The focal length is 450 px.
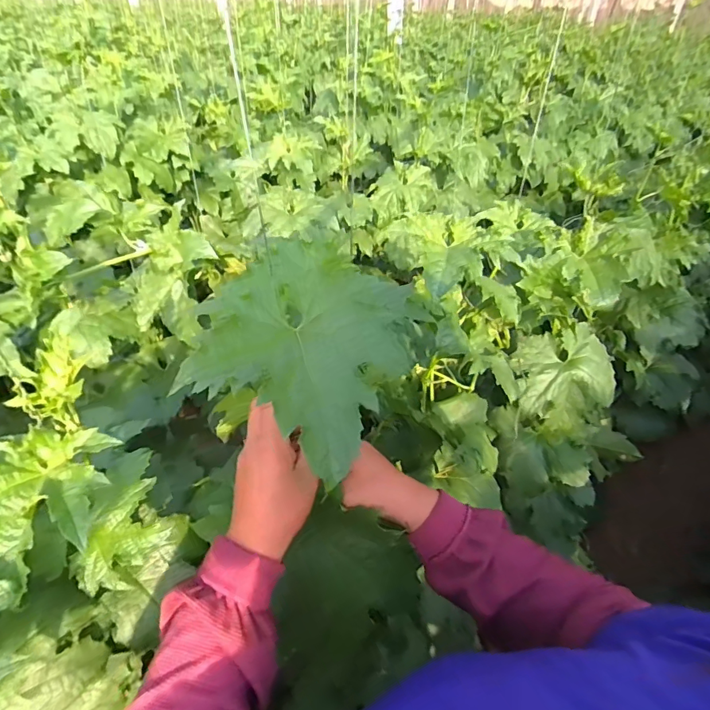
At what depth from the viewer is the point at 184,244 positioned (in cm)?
77.3

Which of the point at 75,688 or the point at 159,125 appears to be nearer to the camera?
the point at 75,688

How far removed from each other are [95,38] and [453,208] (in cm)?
150.6

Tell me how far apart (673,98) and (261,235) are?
191.4 centimetres

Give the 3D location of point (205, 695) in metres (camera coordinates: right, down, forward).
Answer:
(-0.099, 0.225, 0.295)

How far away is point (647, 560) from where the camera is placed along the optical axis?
62.16 inches

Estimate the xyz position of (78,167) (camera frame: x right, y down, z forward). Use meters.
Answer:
(-0.935, -0.633, 1.506)

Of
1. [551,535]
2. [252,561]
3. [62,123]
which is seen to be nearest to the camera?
[252,561]

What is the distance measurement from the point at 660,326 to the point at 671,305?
75 millimetres

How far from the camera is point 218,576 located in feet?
1.090

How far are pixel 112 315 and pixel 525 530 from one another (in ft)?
3.242

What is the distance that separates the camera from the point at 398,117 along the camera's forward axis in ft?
6.829

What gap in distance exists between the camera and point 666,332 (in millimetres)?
1226

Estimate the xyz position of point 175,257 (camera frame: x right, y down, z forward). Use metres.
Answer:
(-0.333, -0.182, 0.828)

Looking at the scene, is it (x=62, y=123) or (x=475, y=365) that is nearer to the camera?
(x=475, y=365)

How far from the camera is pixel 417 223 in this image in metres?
0.527

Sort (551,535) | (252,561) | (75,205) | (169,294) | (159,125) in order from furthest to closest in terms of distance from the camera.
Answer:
(159,125) → (551,535) → (169,294) → (75,205) → (252,561)

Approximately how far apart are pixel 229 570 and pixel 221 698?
7.8 cm

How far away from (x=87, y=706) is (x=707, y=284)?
1953 mm

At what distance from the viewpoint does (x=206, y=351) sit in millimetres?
320

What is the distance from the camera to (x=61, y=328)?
1.279ft

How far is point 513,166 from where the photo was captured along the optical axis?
144.5 cm

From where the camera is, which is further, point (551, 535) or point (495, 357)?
point (551, 535)
